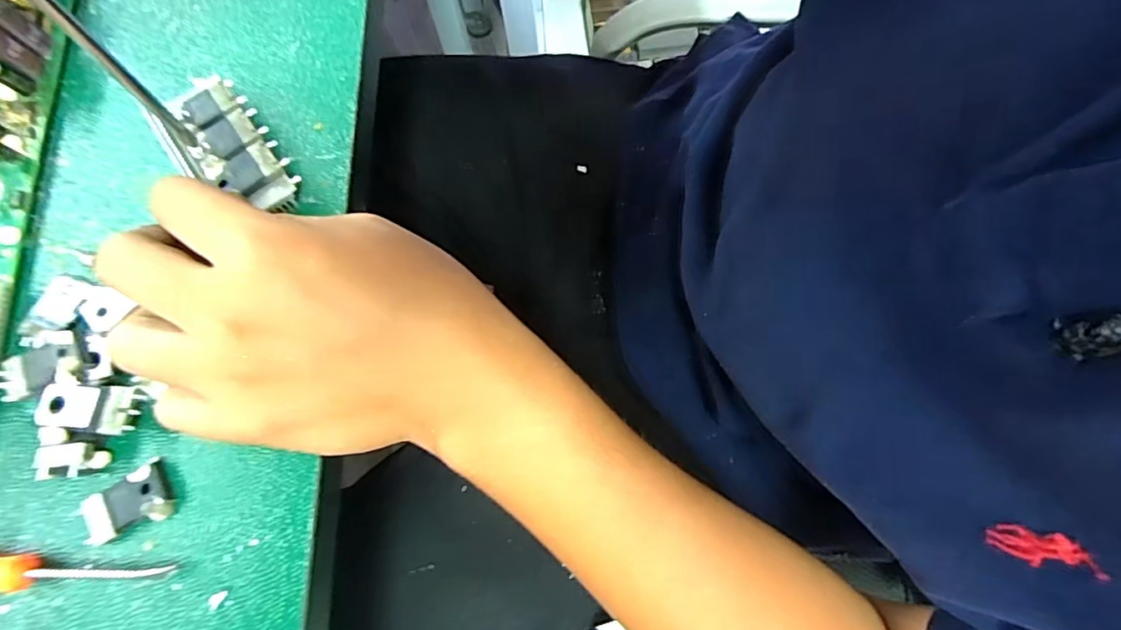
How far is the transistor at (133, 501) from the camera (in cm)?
19.2
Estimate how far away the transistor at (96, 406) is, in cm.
19.2
